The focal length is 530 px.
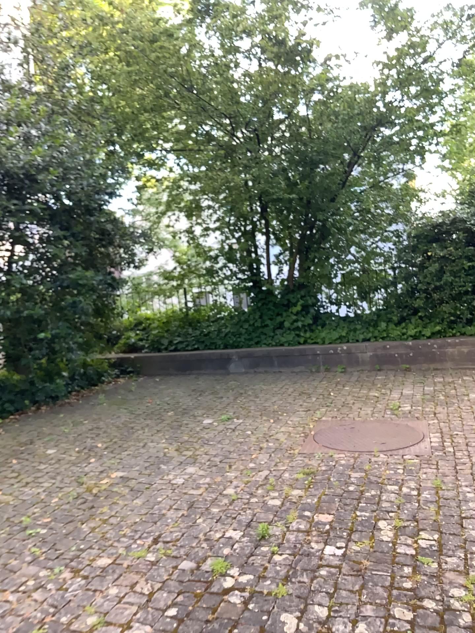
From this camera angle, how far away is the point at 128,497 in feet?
10.6

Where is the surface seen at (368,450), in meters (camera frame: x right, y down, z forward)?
(0.94, 0.99, 3.76)

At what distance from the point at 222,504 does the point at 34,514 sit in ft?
3.54

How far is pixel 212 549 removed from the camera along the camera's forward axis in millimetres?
2531

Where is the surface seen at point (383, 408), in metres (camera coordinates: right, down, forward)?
(1.35, 0.90, 4.88)

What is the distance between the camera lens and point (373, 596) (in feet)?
6.83

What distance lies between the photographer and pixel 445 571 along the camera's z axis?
2227 millimetres

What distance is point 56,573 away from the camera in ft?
7.85

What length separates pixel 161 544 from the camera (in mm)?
2609

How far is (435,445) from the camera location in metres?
3.72

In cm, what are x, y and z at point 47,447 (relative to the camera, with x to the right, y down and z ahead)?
(-155, 113, 434)

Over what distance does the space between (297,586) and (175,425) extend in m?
2.80

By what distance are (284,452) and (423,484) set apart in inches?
42.7

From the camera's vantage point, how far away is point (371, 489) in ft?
10.1

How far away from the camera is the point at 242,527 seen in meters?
2.74
